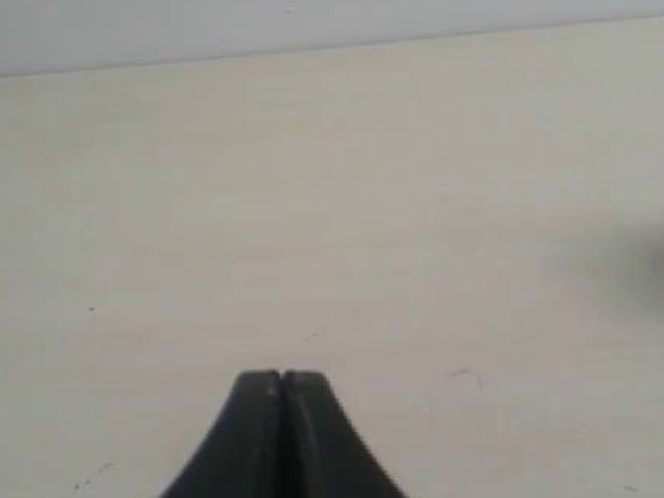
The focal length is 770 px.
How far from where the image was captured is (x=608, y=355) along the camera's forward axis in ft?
1.20

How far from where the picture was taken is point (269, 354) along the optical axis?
381 millimetres

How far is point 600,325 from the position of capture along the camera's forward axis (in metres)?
0.38

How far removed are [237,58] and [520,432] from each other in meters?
0.45

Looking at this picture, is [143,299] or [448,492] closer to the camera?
[448,492]

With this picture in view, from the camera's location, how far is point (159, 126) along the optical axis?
586 mm

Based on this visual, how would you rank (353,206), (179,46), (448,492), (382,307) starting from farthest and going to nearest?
(179,46), (353,206), (382,307), (448,492)

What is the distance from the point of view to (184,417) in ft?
1.16

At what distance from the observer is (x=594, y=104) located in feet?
1.82

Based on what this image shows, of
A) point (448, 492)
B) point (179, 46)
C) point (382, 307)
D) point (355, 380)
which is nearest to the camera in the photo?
point (448, 492)

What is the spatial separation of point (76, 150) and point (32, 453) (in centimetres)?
28.2

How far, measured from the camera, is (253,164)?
0.53m

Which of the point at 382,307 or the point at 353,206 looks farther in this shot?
the point at 353,206

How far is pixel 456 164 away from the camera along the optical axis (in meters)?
0.51

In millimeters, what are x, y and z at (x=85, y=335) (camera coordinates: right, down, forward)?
(-130, 46, 402)

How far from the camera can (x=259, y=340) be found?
39.0 centimetres

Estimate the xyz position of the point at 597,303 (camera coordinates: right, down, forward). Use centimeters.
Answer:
(13.0, 2.7, 39.2)

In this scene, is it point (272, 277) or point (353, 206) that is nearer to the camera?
point (272, 277)

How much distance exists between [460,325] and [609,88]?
27.4 centimetres

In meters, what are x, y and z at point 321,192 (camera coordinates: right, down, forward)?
(-0.007, -0.036, 0.494)

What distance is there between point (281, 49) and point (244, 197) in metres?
0.23

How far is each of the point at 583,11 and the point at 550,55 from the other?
7.4 cm

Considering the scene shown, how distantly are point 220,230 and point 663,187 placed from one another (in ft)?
0.86
